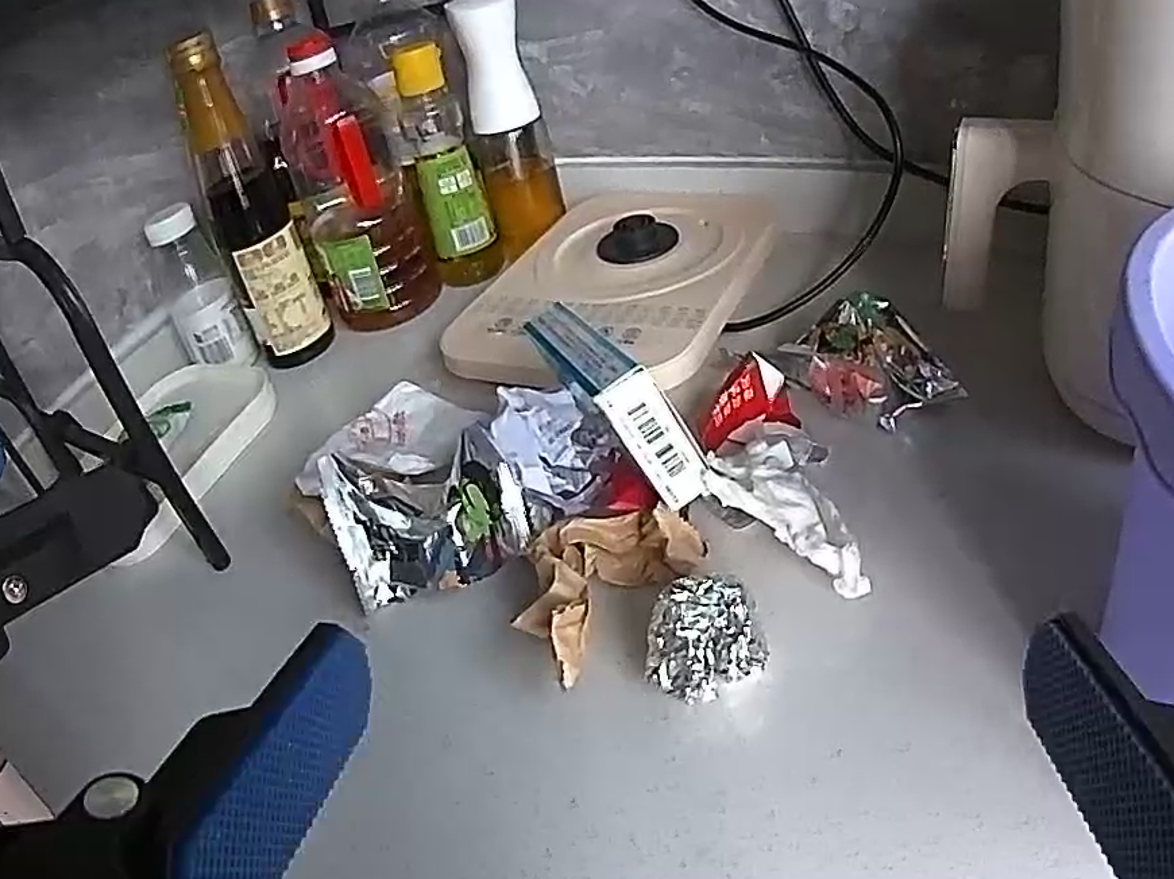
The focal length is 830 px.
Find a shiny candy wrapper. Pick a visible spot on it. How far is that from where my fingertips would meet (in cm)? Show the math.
Where the fingertips would meet: pixel (701, 615), depth: about 12.9 cm
Shiny candy wrapper: pixel (705, 639), depth: about 29.2 cm
Forward = object depth - fingertip depth = 29.2 - 12.9 = 16.3 cm
Right of the fingertips: about 0.3 cm
Down from the fingertips: about 5.5 cm
Total distance = sqrt(forward^2 + right^2 + down^2) = sqrt(16.3^2 + 0.3^2 + 5.5^2) = 17.2 cm
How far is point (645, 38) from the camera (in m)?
0.570
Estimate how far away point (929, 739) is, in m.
0.274
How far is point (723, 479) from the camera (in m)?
0.332
